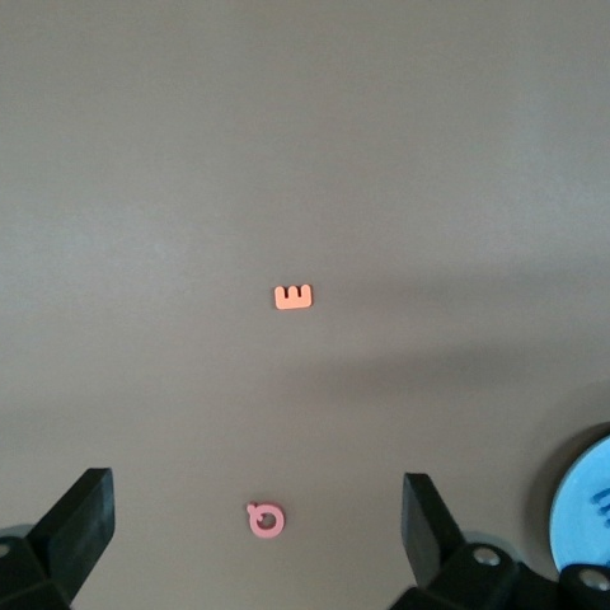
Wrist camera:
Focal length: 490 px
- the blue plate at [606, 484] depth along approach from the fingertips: 29 centimeters
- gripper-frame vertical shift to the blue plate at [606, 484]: 13 centimeters down
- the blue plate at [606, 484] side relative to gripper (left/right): right
